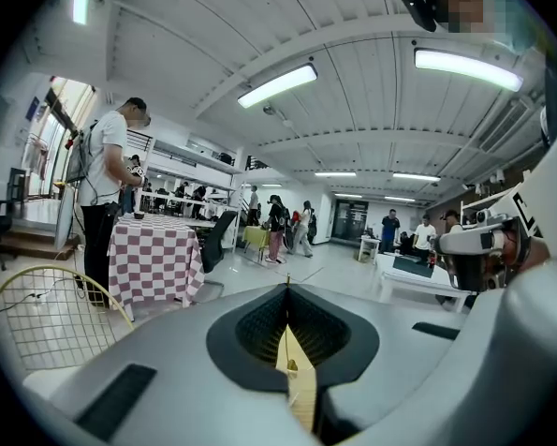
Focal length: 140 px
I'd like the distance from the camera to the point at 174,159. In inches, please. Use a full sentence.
The camera sees the point at 174,159 at a depth of 243.9 in.

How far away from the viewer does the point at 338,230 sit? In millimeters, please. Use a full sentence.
The distance between the lens and the point at 338,230 is 5475 mm.

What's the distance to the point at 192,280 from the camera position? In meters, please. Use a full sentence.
The z-distance from the camera to the point at 192,280 is 1.067 m.

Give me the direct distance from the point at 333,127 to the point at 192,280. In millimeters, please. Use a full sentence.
The point at 333,127 and the point at 192,280 are 3346 mm apart.

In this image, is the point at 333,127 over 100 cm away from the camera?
yes

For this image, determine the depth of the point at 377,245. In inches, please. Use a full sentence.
Looking through the camera, the point at 377,245 is about 155.8 in away.

